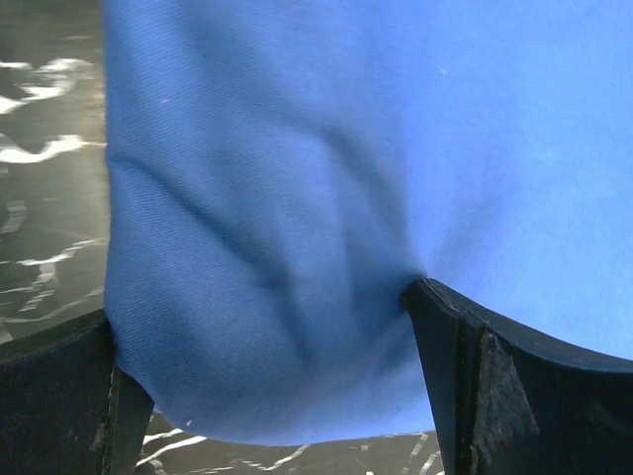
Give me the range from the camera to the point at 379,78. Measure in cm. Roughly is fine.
around 14 cm
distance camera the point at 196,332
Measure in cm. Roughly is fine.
around 12 cm
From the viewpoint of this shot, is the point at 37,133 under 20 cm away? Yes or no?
yes
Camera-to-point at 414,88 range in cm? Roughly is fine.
around 14 cm
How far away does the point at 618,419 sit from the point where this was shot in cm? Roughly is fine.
around 5 cm
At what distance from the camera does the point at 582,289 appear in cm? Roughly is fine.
around 18 cm
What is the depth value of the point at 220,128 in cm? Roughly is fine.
around 13 cm
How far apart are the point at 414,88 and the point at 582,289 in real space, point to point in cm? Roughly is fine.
around 12 cm
